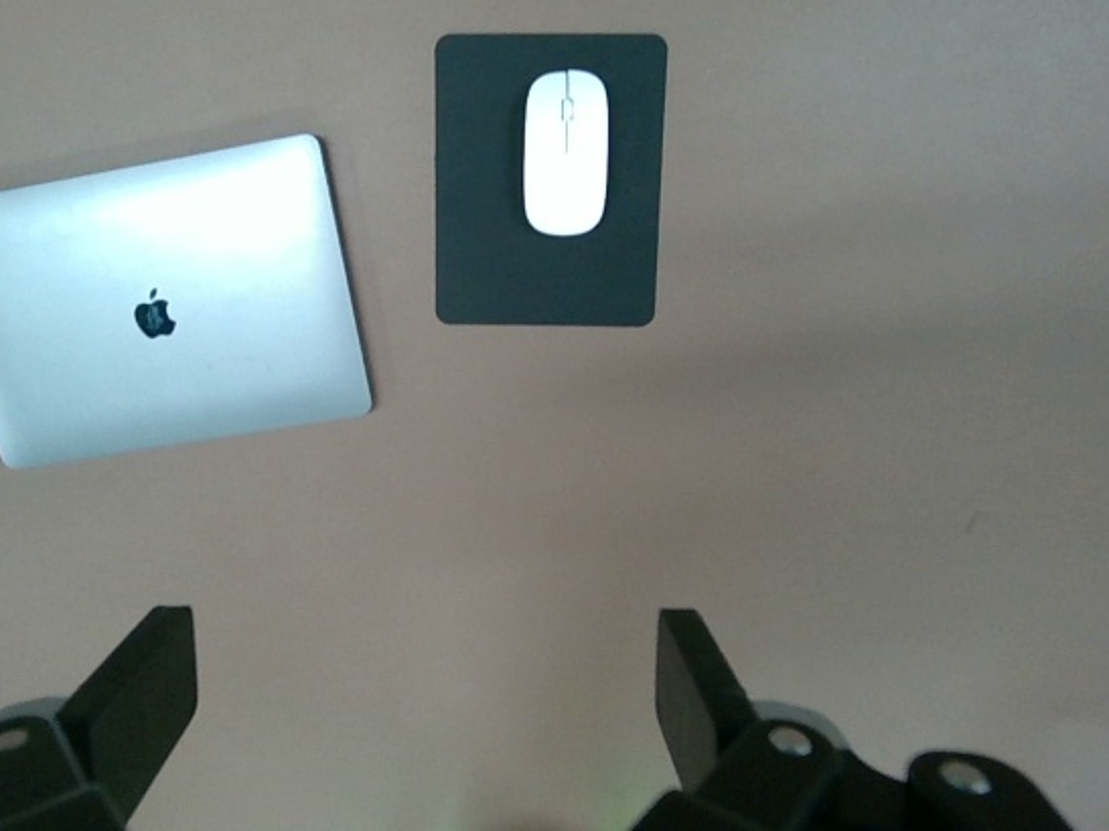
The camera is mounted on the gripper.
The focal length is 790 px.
The silver laptop is at a depth of 59.4cm.
For the mouse, the width is 5.8cm.
In real life, the mouse is about 11.5cm long.
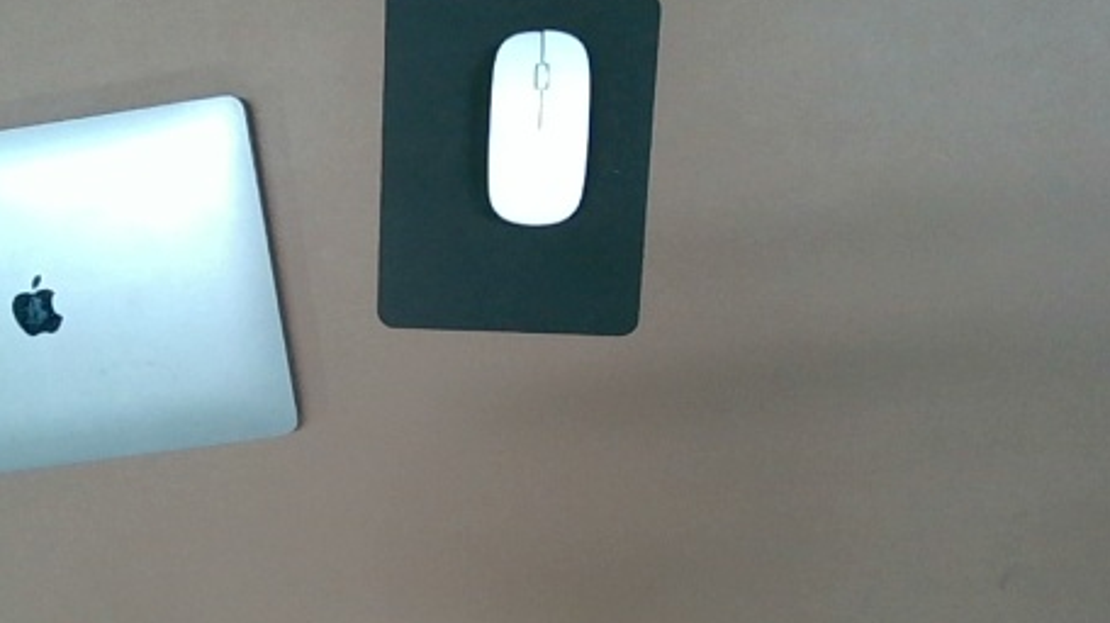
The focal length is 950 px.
The silver laptop is at a depth of 59.0cm.
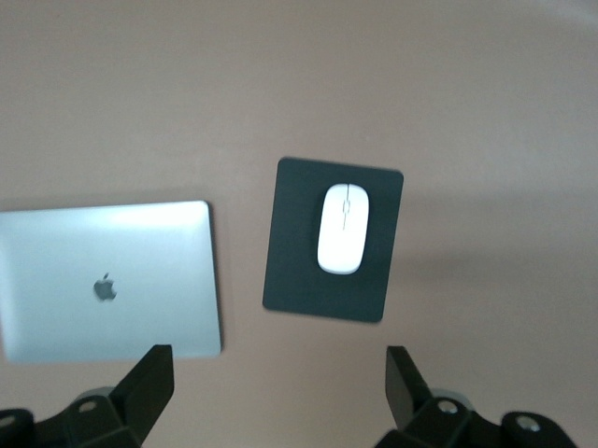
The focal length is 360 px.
The white mouse is at a depth of 45.5cm.
